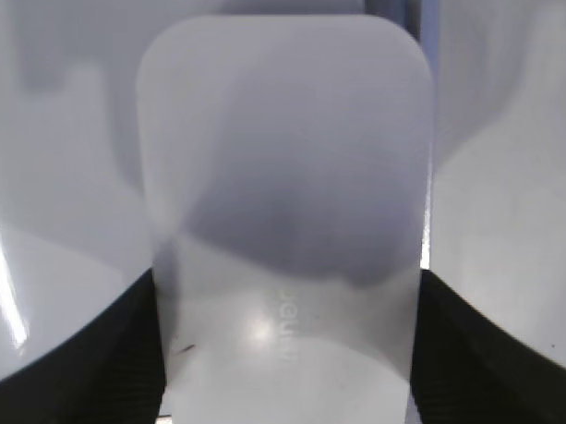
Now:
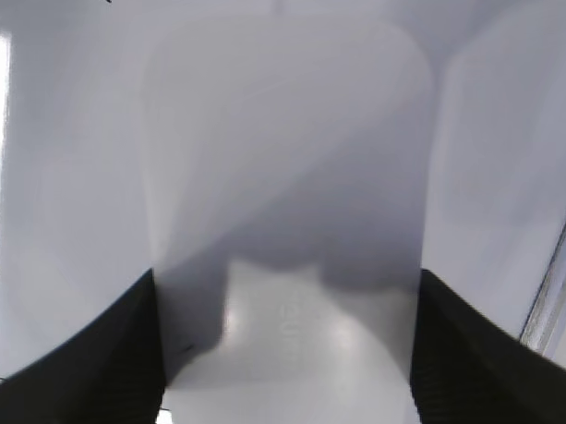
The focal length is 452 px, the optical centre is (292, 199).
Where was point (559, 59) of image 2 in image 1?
out of view
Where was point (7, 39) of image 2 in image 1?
out of view
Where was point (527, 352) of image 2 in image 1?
on the gripper
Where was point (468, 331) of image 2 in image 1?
on the gripper
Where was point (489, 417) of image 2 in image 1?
on the gripper
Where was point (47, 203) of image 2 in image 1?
out of view
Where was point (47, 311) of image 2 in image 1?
out of view
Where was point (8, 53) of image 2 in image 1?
out of view
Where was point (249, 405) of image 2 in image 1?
out of view
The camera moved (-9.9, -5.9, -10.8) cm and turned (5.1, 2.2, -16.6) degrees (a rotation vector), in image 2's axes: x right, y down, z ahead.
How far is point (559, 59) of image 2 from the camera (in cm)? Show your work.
Match in image 1: out of view, so can't triangulate
Depth ≈ 20.4 cm
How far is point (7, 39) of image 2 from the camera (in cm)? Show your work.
Match in image 1: out of view, so can't triangulate
Depth ≈ 20.8 cm
